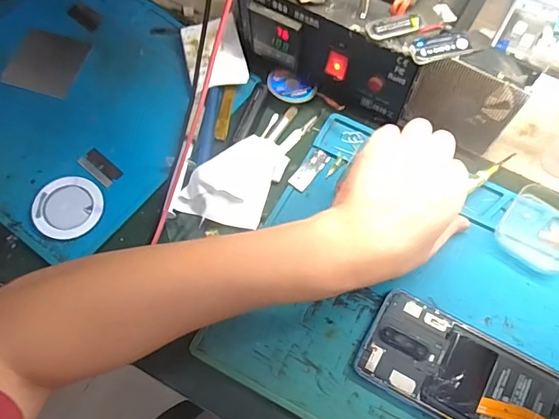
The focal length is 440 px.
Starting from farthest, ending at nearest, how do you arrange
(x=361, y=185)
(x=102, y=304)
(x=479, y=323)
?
(x=479, y=323), (x=361, y=185), (x=102, y=304)

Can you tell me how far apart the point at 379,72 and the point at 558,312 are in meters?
0.239

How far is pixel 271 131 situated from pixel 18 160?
0.723 feet

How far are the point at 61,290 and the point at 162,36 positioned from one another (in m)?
0.294

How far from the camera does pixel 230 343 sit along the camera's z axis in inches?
12.94

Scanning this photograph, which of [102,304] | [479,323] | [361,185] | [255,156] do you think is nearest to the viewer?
[102,304]

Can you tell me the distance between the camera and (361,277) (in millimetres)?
279

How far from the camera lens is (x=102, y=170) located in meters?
0.395

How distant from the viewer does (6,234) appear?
1.220 feet

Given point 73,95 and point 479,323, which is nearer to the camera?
point 479,323

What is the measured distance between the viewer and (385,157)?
0.313m

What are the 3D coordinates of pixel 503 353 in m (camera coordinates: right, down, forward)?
(0.170, 0.109, 0.313)

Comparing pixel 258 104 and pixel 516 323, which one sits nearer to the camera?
pixel 516 323

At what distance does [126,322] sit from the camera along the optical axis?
261 millimetres

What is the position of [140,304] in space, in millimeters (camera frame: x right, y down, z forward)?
(-83, 57, 260)

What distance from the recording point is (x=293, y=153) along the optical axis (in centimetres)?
40.1

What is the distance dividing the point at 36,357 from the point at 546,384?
0.341m

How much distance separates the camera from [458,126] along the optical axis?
37.7 cm

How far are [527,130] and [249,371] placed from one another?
1.094 ft

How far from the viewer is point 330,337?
329 mm

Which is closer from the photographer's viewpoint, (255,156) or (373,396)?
(373,396)

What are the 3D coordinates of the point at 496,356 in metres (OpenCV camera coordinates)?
(0.163, 0.111, 0.311)

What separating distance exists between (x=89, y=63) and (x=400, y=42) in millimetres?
286
